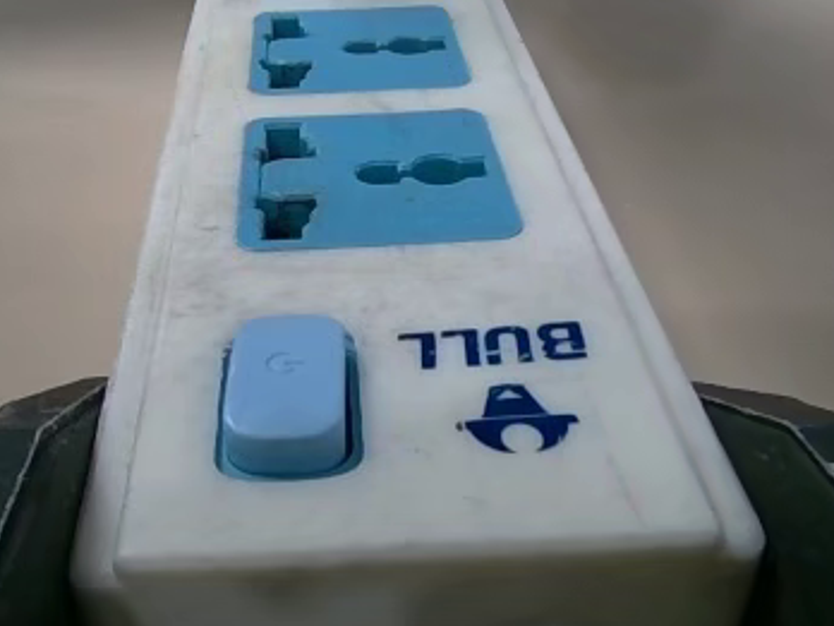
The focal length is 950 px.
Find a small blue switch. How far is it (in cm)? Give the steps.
Location: (288, 365)
Edges: (224, 396), (348, 396)
Size in the image = 348 - 224 = 124 px
Physical size ≈ 1.0 cm
Depth = focal length * physical size / size in the image = 950 * 1.0 / 124 = 7.7 cm
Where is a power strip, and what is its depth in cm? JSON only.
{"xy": [411, 485], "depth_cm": 7.4}
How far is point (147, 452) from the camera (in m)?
0.078
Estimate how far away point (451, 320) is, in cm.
9.0
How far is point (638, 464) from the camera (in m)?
0.075
